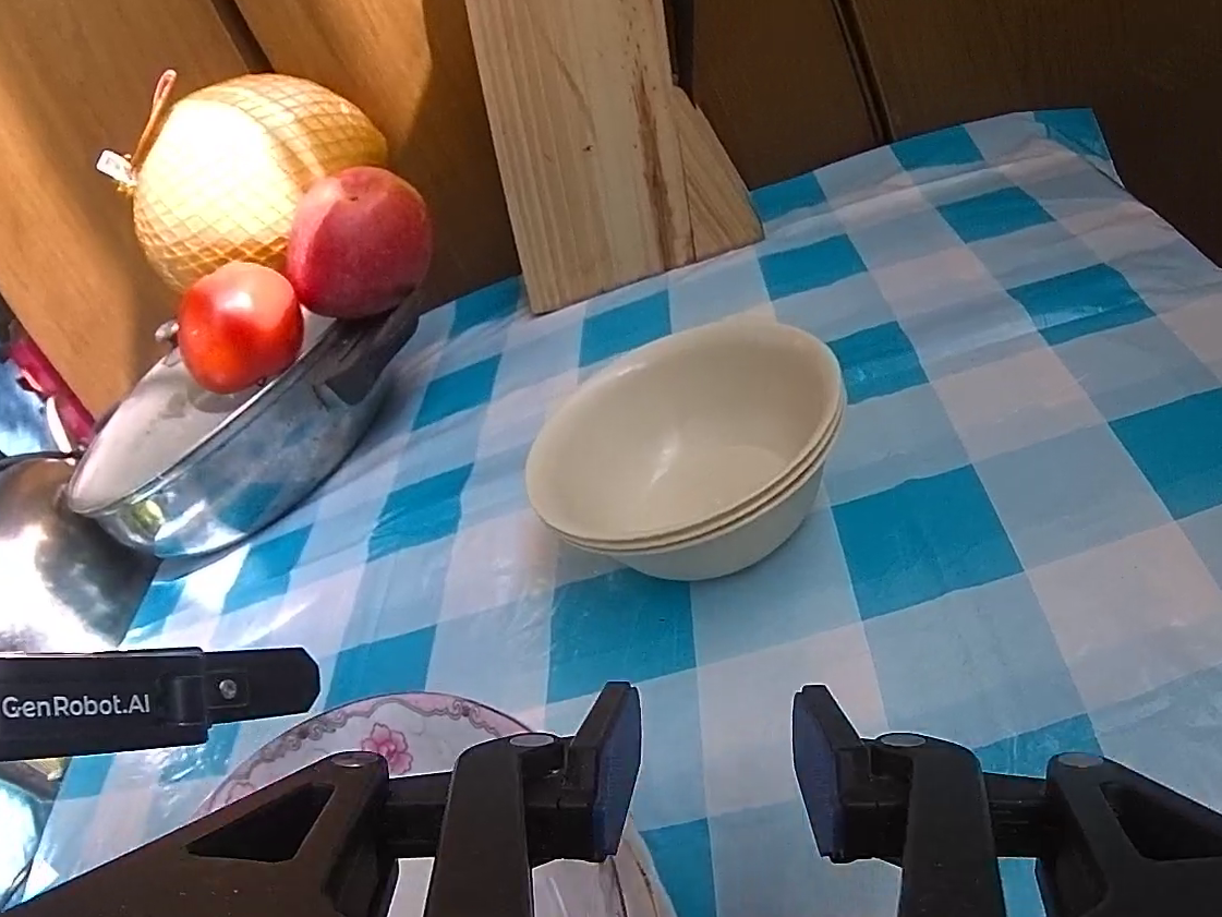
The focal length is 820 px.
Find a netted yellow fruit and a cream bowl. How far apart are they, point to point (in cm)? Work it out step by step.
Netted yellow fruit: at (220, 165), depth ~ 36.7 cm
Cream bowl: at (699, 425), depth ~ 33.5 cm
Gap across the image ~ 31.6 cm
Depth gap = 36.7 - 33.5 = 3.2 cm
Straight-line distance = sqrt(gap across the image**2 + depth gap**2) = sqrt(31.6**2 + 3.2**2) = 31.8 cm
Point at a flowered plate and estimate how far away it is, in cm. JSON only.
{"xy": [414, 731], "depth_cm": 22.3}
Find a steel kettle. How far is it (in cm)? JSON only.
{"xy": [45, 593], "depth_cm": 41.3}
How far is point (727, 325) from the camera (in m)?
0.322
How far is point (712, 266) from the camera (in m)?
0.490
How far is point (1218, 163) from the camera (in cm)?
53.3
